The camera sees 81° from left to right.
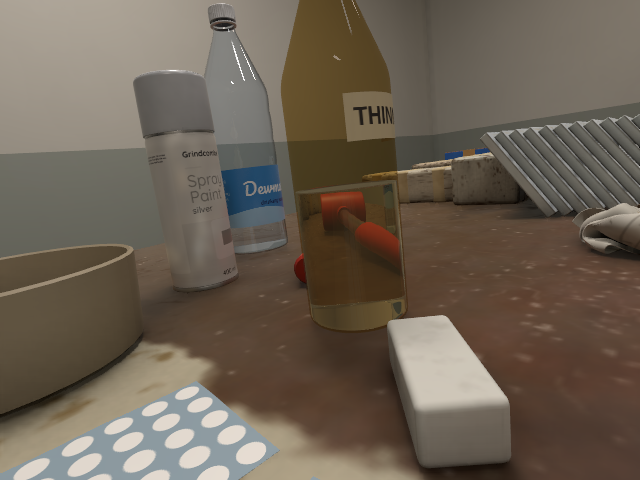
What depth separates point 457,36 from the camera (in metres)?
3.531

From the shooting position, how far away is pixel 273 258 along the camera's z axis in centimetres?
45.6

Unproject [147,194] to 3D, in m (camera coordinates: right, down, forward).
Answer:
(-0.821, -0.217, 1.793)

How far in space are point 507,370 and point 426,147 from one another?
3892mm

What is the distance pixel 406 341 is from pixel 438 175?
66.8cm

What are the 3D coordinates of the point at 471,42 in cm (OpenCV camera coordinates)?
(139.3, -181.6, 346.2)

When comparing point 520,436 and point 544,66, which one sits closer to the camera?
point 520,436

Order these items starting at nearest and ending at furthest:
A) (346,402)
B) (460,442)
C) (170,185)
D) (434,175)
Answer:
(460,442), (346,402), (170,185), (434,175)

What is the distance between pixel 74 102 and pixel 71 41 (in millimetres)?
245

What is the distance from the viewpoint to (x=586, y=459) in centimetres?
12.0

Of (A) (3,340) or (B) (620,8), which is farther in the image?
(B) (620,8)

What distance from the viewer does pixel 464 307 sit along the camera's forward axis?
24.7cm

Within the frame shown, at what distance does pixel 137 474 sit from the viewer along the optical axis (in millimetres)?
136

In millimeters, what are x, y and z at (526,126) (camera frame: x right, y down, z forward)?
(1817, -999, 3314)

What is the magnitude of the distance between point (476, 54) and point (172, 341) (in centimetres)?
397.1

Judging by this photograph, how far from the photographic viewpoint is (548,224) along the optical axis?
0.459m

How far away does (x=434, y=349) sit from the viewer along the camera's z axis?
0.496ft

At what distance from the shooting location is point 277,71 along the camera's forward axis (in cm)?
234.5

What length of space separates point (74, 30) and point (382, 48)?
7.718 feet

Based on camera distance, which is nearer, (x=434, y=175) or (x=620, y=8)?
(x=434, y=175)

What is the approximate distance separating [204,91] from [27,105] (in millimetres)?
1545

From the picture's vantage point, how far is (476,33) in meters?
3.418

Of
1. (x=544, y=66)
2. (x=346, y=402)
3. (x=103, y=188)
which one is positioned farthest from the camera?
(x=544, y=66)
